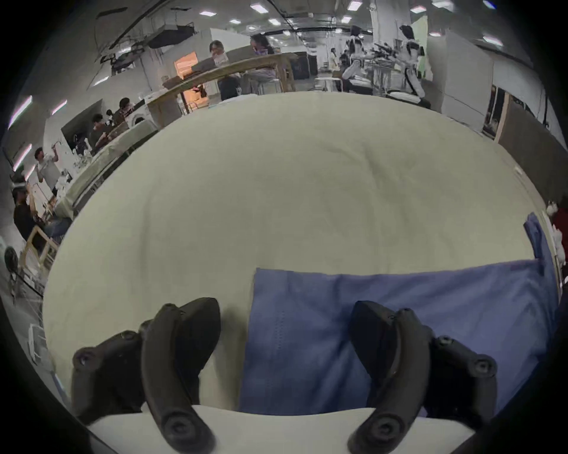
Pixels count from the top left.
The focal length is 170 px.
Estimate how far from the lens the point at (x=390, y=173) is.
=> Roughly 0.174 metres from the viewpoint.
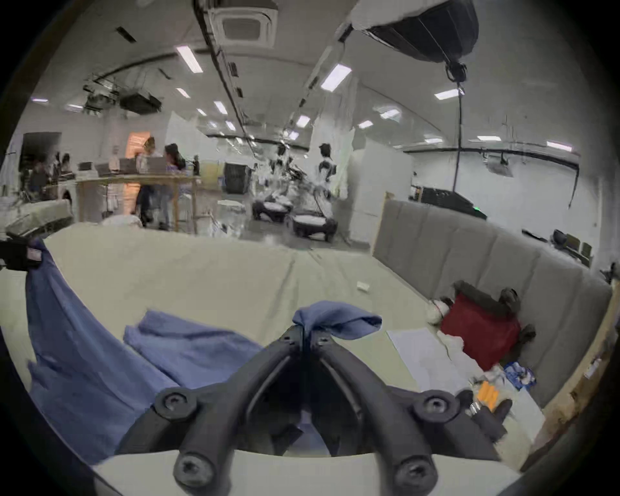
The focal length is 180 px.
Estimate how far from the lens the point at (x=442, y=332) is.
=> Roughly 0.407 metres from the viewpoint.
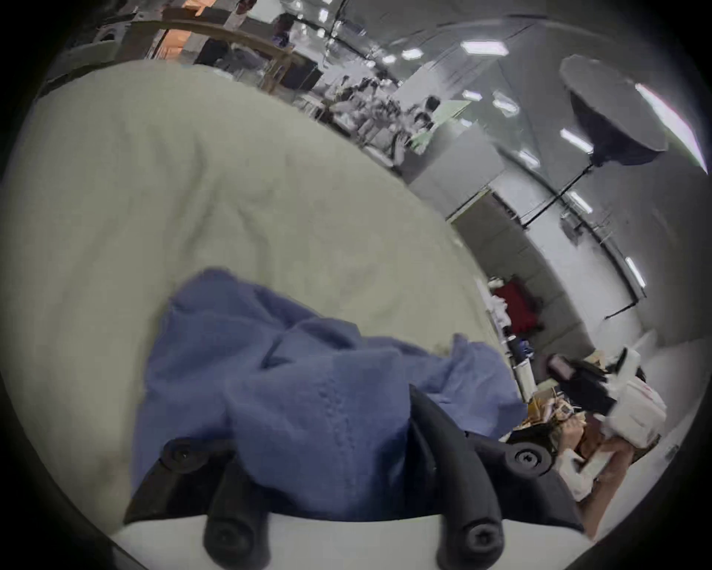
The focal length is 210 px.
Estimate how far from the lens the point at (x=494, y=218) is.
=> Roughly 1.048 metres from the viewpoint.
